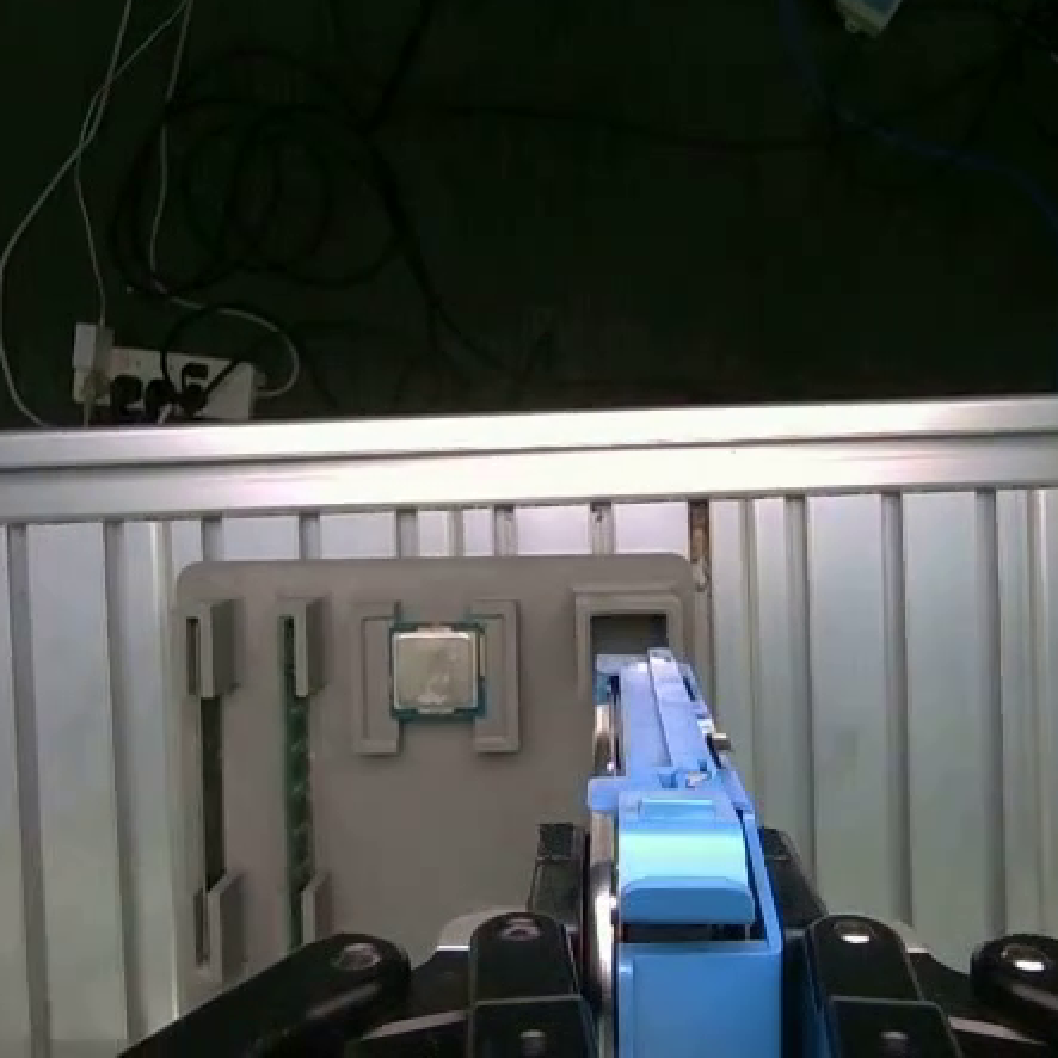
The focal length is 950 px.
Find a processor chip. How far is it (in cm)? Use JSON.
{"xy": [438, 657], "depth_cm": 36.7}
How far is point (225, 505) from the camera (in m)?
0.385
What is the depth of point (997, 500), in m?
0.393
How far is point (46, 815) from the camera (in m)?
0.386
